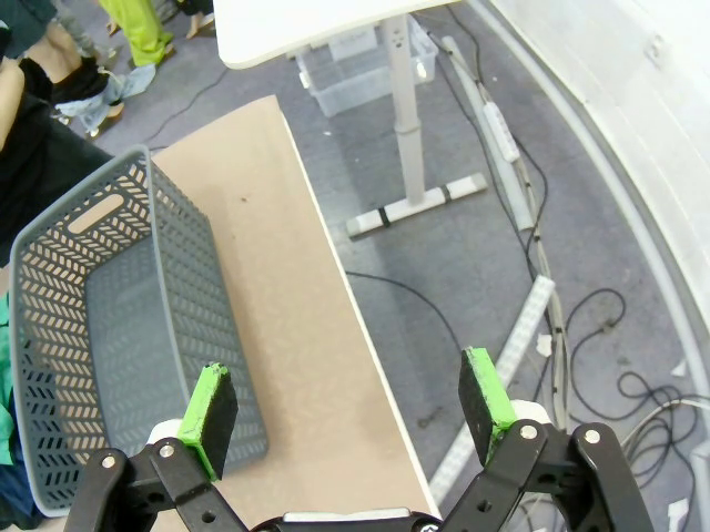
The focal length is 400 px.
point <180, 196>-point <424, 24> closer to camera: point <180, 196>
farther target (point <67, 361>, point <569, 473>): point <67, 361>
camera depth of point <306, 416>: 34.6cm
